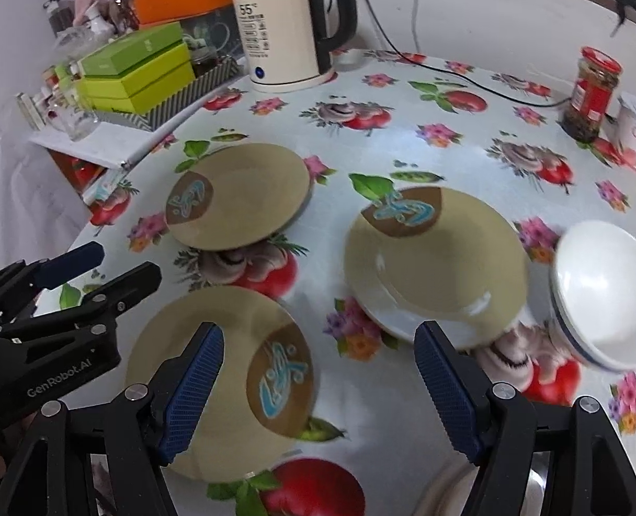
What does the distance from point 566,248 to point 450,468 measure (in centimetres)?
16.1

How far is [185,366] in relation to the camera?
8.7cm

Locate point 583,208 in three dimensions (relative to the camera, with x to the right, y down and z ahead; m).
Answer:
(0.292, -0.050, 0.261)

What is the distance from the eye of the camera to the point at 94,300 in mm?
129

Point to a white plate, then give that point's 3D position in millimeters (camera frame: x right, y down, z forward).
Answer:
(390,323), at (49, 45, 211)

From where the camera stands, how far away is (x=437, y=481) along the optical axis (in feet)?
0.522

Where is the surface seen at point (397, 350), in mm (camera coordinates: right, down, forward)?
(56, 66, 216)

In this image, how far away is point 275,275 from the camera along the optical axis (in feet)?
0.871

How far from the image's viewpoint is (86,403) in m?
0.211

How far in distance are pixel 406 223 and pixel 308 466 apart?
202mm

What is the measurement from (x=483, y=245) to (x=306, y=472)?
8.60 inches

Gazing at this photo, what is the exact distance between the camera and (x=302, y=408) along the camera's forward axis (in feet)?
0.622

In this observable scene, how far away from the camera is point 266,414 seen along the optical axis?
7.70 inches

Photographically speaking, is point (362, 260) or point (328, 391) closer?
point (328, 391)

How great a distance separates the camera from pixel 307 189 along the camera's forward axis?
0.963 feet

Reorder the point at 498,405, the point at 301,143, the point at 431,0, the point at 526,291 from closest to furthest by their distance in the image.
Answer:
the point at 498,405 → the point at 526,291 → the point at 301,143 → the point at 431,0

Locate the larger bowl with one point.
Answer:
(605, 289)

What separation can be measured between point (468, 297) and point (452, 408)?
16.2 cm

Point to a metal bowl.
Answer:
(453, 514)

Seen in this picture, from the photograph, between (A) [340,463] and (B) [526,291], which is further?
(B) [526,291]
